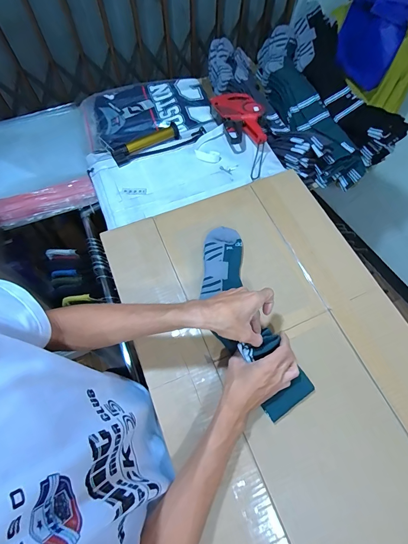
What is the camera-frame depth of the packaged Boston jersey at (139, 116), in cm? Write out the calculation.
Edge pixels: (85, 125), (209, 102)
True size across the view ≈ 37.8 cm
Size in the image = √((209 - 85)² + (125 - 102)²) = 126 px
Focal length ≈ 300 px
Distance from the camera = focal length · true size / size in the image = 300 · 37.8 / 126 = 90.0 cm
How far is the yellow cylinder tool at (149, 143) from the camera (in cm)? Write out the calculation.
Edge pixels: (113, 159), (178, 129)
True size across the view ≈ 18.9 cm
Size in the image = √((178 - 113)² + (159 - 129)²) = 72 px
Distance from the camera = focal length · true size / size in the image = 300 · 18.9 / 72 = 78.8 cm
